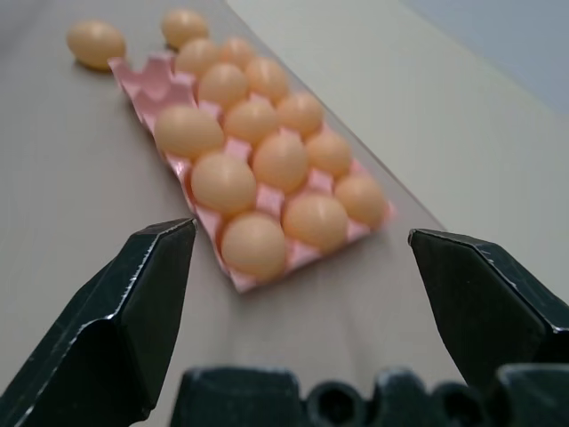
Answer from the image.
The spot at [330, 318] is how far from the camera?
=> ~21.6 cm.
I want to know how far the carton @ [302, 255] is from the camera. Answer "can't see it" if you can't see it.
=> ~20.9 cm.
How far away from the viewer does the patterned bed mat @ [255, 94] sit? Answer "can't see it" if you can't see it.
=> can't see it
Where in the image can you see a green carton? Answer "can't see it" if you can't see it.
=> can't see it
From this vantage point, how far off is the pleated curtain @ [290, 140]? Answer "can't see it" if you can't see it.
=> can't see it
